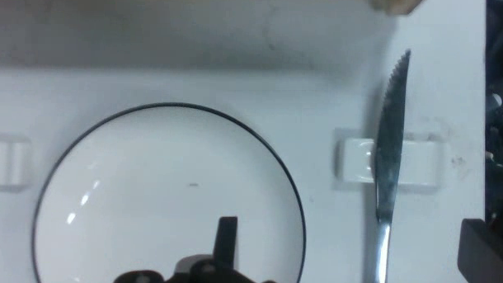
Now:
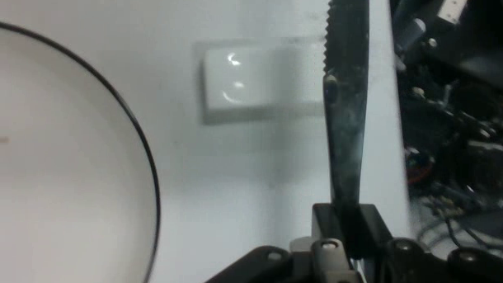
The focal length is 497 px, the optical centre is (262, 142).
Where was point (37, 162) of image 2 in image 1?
[216, 202]
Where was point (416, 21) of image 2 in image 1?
[494, 96]
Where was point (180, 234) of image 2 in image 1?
[308, 267]
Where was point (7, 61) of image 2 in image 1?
[204, 130]
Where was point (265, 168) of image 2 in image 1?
[376, 227]
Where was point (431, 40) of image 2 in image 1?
out of view
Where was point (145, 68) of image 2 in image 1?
[297, 143]
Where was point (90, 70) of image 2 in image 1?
[266, 147]
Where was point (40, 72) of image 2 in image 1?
[226, 139]
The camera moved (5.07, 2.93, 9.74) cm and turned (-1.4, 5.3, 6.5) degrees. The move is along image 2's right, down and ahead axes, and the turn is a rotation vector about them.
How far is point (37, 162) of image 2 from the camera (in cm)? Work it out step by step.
In image 1: (216, 202)
Lens distortion: small
With the camera's turn undone = (216, 202) rotated by (1.4, -5.3, -6.5) degrees = (176, 198)
Shift in x = 176 - 37 = 139 px
Pixels from centre = 176 - 262 = -86 px
Depth = (focal length · move right - pixels from centre · move ahead) / shift = (497 · 5.07 - (-86) · 9.74) / 139 = (2519.79 - (-837.64)) / 139 = 3357.43 / 139 = 24.2 cm
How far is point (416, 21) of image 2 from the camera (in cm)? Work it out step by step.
In image 1: (494, 96)
Lens distortion: small
With the camera's turn undone = (494, 96) rotated by (1.4, -5.3, -6.5) degrees = (434, 63)
Shift in y = 63 - 21 = 42 px
Pixels from centre = 63 - 142 = -79 px
Depth = (focal length · move down - pixels from centre · move ahead) / shift = (497 · 2.93 - (-79) · 9.74) / 42 = (1456.21 - (-769.46)) / 42 = 2225.67 / 42 = 53.0 cm
